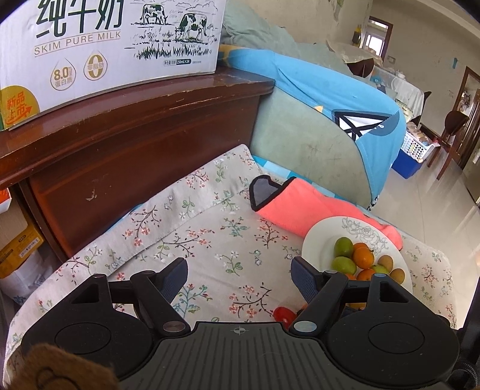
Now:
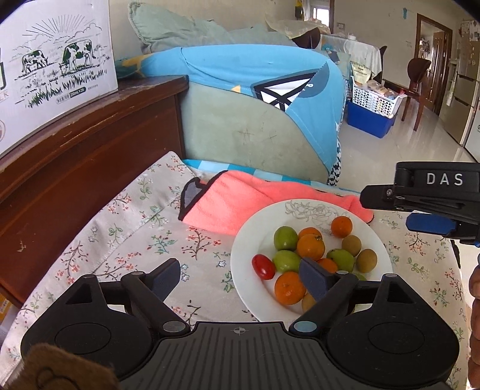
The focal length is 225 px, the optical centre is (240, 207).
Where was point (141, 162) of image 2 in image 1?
[219, 147]
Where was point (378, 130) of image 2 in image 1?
[405, 171]
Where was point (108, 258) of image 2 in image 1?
[178, 228]
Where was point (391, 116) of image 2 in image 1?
[420, 161]
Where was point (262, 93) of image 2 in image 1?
[340, 120]
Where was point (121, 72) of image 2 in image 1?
hidden
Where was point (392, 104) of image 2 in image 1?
[425, 150]
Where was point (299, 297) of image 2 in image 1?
hidden
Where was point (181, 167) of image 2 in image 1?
[250, 162]
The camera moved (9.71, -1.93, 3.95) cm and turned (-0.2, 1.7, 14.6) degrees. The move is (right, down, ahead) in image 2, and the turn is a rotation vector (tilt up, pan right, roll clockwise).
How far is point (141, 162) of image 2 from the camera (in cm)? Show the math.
Same point in image 1: (219, 147)
Lens distortion: too large to triangulate
Estimated depth ≈ 36.5 cm
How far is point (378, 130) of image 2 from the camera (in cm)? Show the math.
Same point in image 1: (405, 171)
Lens distortion: too large to triangulate
Estimated depth ≈ 142.0 cm
